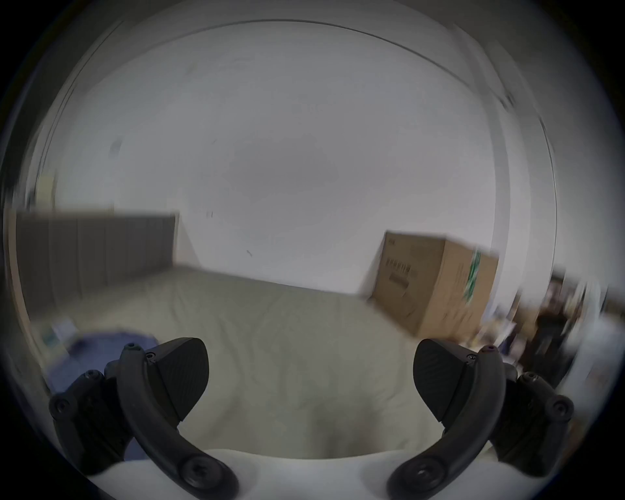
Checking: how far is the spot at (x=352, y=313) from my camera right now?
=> About 0.944 m
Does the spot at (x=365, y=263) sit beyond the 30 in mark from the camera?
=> Yes
